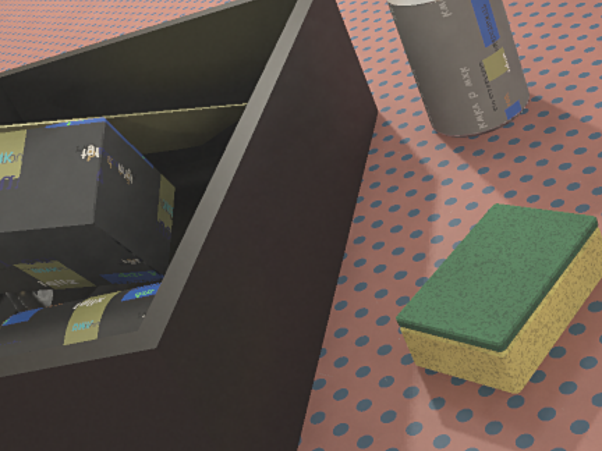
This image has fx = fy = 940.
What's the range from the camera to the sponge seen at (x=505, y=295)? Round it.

Its depth is about 45cm.

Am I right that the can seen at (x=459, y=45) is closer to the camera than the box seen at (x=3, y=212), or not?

nope

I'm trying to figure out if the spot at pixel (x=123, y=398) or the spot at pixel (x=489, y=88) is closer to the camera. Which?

The spot at pixel (x=123, y=398) is the nearer one.

